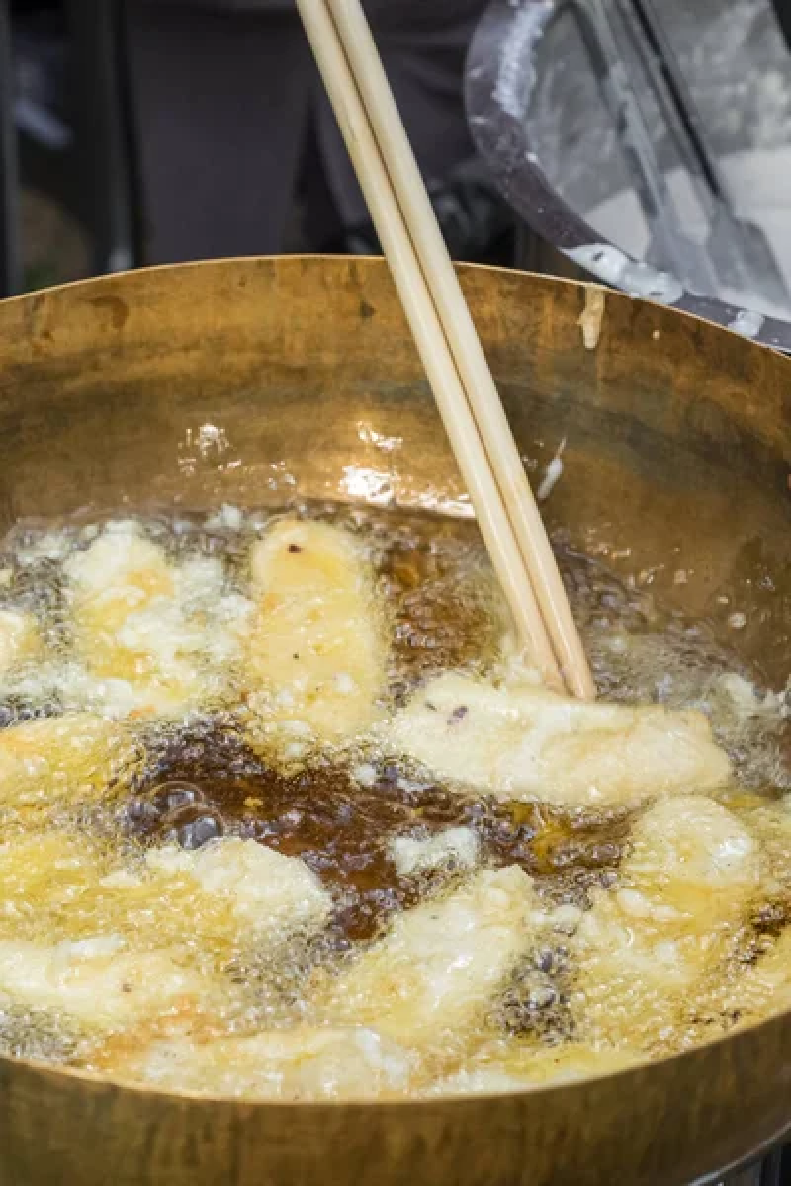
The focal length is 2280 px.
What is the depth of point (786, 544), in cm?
83.9
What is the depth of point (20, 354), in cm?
85.8
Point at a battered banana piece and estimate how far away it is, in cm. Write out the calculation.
Location: (554, 746)
Opposite edges: (392, 726), (728, 765)
Size in the image = √((728 − 392)² + (765 − 726)²) = 338 px
Physical size ≈ 11.5 cm
Depth = focal length × physical size / size in the image = 2280 × 11.5 / 338 = 77.6 cm
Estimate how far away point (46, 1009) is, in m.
0.68
